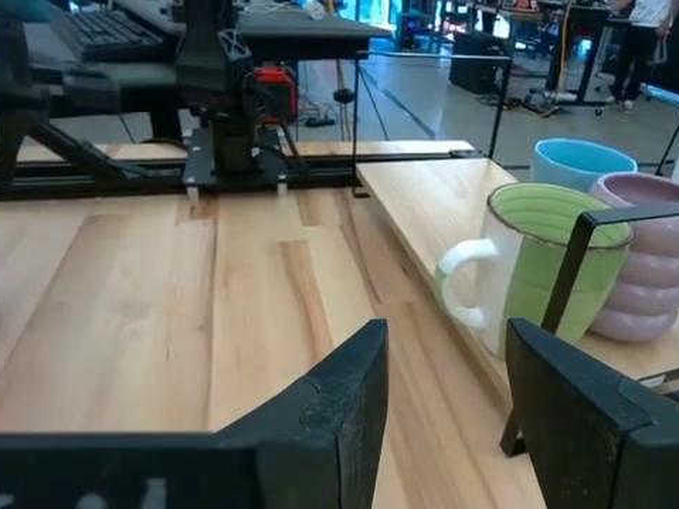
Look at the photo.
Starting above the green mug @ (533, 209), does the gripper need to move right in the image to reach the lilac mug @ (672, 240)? yes
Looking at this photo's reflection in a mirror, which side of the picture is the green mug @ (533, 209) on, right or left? left
